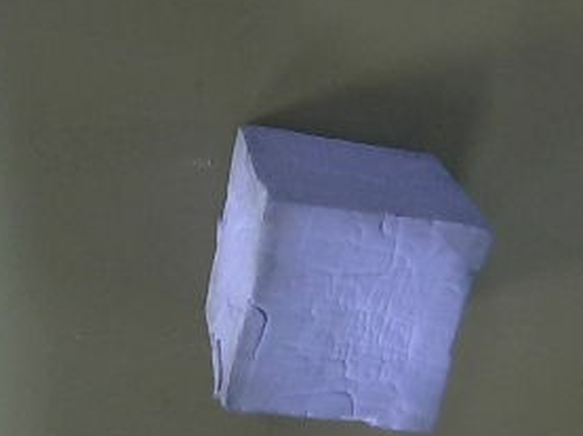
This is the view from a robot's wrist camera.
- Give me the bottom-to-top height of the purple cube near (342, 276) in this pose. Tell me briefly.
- The purple cube near (342, 276) rises 2.4 inches from the table.
